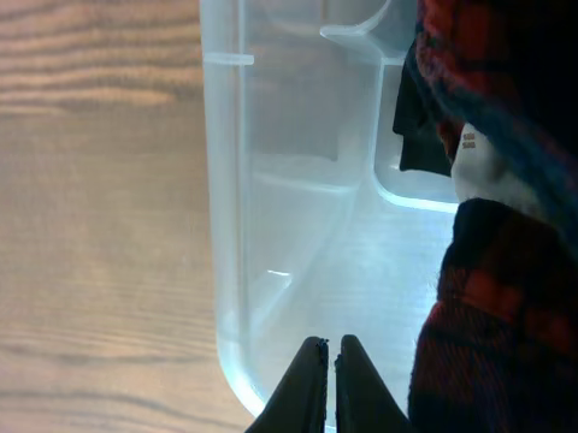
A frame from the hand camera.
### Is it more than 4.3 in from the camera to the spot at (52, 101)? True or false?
True.

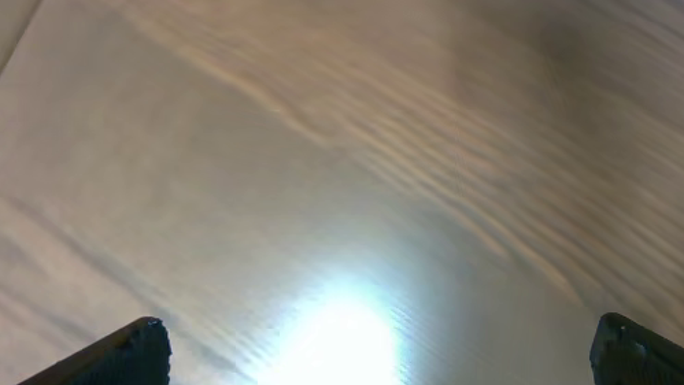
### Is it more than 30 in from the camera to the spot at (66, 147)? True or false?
False.

